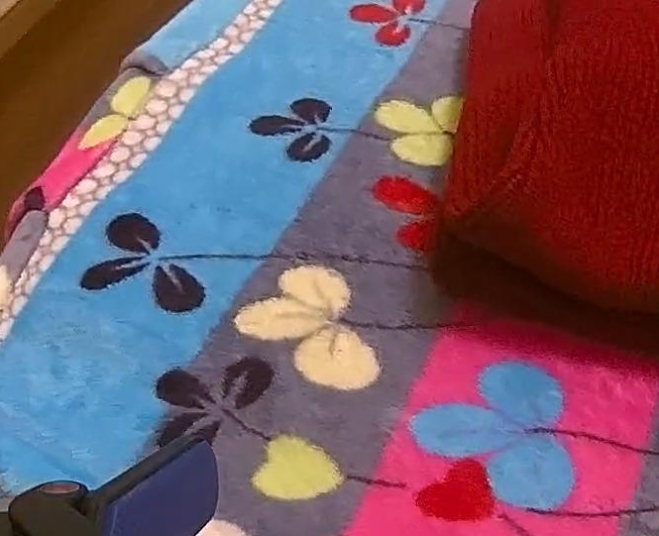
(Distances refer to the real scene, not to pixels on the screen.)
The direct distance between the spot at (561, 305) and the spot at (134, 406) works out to 21.6 cm.
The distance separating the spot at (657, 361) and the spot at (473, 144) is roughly 14.6 cm.
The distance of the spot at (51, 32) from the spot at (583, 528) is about 137.5 cm.
